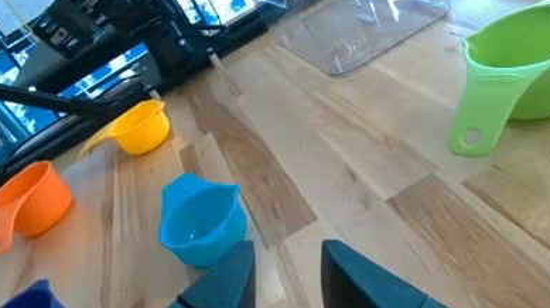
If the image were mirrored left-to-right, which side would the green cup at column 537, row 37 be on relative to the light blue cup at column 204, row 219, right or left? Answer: Left
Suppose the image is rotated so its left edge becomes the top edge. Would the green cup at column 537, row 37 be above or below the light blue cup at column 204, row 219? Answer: Below
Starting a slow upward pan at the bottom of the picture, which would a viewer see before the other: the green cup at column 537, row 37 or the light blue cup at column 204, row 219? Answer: The light blue cup
